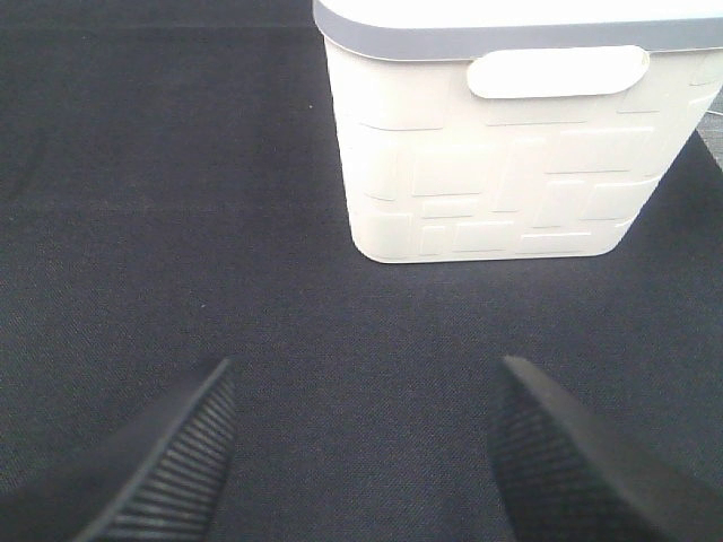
1. Locate the white bin and estimate the distance from the camera (centimetres).
x=507, y=147, 34 centimeters
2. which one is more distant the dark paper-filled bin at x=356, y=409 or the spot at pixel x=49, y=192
Not in the image
